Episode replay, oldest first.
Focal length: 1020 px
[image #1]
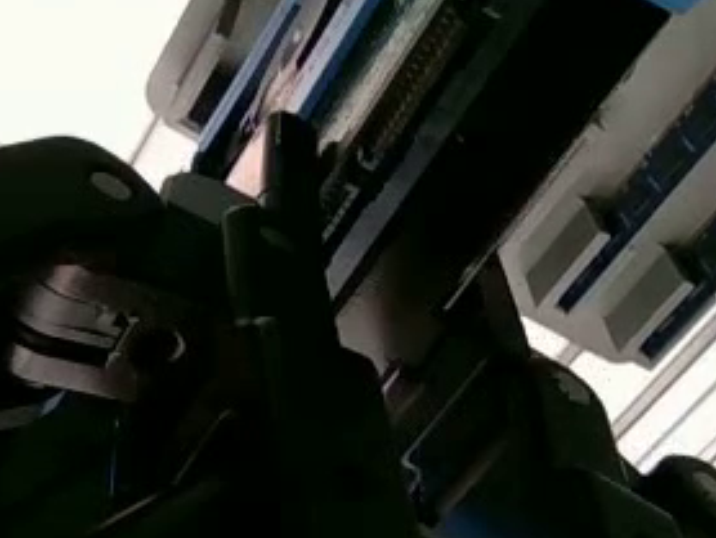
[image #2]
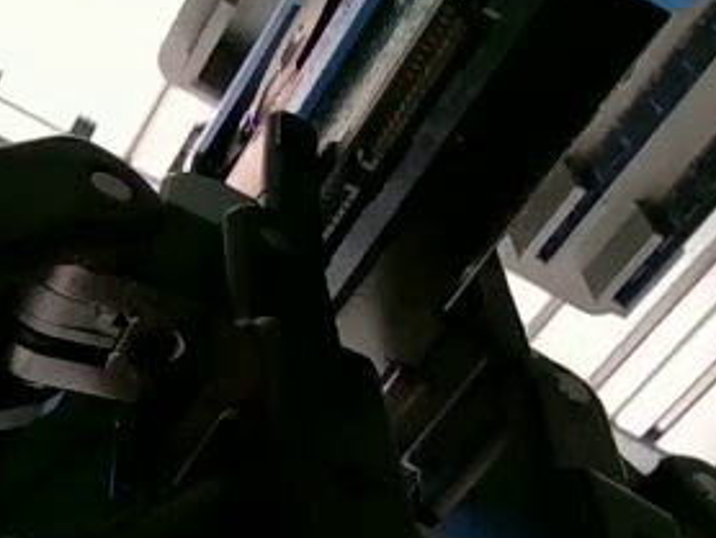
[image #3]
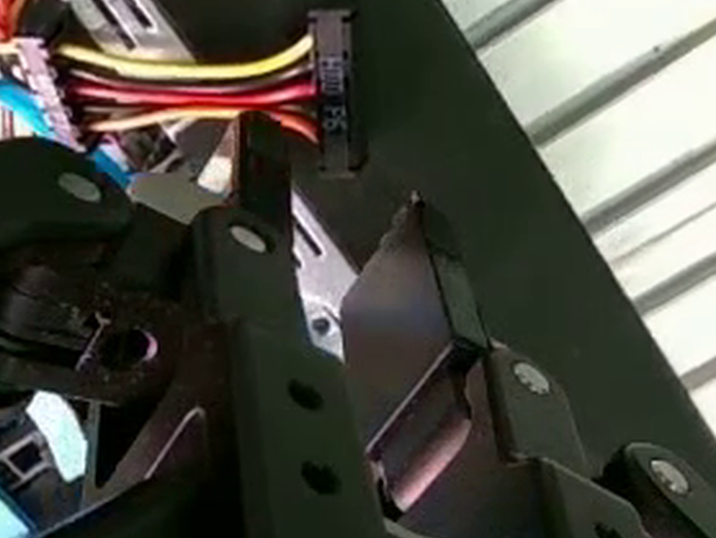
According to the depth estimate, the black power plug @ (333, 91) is 14.7 centimetres from the camera.
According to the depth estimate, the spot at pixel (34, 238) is 9.8 centimetres from the camera.
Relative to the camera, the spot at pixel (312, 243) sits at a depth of 17.7 centimetres.
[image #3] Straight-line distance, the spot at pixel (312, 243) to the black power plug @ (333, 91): 3.7 centimetres.
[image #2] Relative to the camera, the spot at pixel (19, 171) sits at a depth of 10.5 centimetres.
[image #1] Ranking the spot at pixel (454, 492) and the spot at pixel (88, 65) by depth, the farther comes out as the spot at pixel (88, 65).
